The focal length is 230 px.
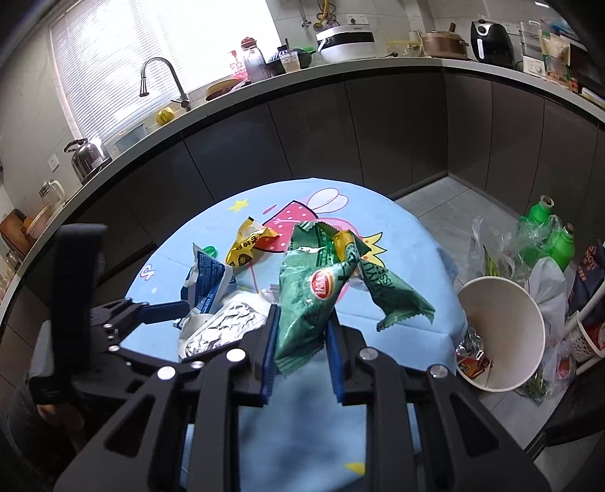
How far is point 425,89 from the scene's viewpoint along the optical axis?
2.882 ft

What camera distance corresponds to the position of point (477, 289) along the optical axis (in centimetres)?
31.5

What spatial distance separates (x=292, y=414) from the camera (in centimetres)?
17.8

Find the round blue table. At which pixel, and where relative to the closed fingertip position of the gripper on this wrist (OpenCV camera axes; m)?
(401, 227), offset (0.137, -0.070, 0.177)

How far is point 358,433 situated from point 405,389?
14.0 cm

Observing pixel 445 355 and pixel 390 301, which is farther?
pixel 445 355

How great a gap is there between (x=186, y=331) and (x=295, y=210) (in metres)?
0.272

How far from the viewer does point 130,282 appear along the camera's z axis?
932 millimetres

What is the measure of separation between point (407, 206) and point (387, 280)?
1.237 metres

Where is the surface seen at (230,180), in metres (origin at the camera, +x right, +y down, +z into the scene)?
(-0.289, -0.283, 0.866)

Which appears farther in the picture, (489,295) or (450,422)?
(489,295)

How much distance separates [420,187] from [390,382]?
147.6 centimetres

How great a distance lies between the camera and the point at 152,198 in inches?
30.39

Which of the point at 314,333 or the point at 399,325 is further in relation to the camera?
the point at 399,325

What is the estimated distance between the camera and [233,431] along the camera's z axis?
47 mm

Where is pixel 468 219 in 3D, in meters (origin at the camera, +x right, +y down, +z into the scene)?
(0.886, -0.172, 1.007)

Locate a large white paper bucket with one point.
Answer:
[499, 333]

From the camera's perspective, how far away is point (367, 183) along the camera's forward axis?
1119 millimetres

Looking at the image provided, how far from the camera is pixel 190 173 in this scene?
783 millimetres

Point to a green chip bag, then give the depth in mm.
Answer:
(314,288), 103 mm
